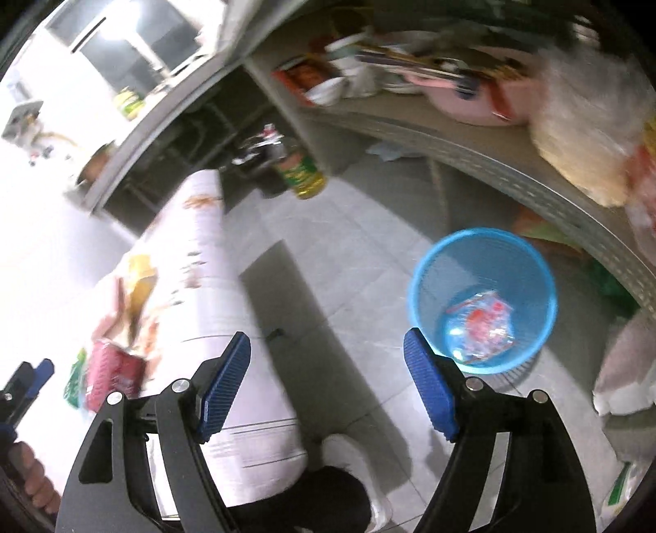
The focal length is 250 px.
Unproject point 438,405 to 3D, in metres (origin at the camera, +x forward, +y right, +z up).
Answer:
(0.071, 0.039, -0.046)

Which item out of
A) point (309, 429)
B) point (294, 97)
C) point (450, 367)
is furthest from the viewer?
point (294, 97)

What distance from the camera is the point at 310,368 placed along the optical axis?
2.204 feet

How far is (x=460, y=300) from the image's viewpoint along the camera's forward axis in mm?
515

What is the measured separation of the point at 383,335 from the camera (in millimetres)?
616

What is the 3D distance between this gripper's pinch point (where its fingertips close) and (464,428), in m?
0.086

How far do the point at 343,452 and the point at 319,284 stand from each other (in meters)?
0.516

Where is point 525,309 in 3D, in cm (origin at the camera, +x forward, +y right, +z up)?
(37.0, 38.9, -7.4)

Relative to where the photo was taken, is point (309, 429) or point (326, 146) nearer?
point (309, 429)

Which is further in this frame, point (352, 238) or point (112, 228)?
point (112, 228)

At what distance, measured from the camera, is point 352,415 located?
0.544m

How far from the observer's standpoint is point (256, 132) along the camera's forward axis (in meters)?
1.268

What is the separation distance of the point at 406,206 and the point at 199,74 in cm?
102.3

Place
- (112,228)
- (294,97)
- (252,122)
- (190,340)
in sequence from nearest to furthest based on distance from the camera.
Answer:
(190,340), (294,97), (112,228), (252,122)

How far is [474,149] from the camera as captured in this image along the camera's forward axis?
0.953 feet

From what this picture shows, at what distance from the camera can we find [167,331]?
0.225 m

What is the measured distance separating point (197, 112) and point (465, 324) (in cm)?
149.0

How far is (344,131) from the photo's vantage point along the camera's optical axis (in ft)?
3.157

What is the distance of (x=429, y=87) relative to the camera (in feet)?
0.975

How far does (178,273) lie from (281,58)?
2.860ft

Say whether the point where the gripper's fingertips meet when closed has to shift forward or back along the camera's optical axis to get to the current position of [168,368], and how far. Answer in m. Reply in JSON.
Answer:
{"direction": "forward", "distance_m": 0.063}

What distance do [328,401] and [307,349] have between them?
6.75 inches

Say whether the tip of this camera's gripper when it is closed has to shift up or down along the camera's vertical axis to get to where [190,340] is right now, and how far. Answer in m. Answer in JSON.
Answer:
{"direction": "down", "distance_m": 0.030}

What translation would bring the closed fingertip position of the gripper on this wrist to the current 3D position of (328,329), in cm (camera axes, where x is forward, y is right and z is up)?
(58.2, 0.9, -12.9)

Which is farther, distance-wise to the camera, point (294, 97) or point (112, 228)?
point (112, 228)

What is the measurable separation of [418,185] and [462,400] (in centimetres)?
87.7

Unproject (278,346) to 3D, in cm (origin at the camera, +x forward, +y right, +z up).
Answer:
(76.9, -14.8, -23.8)
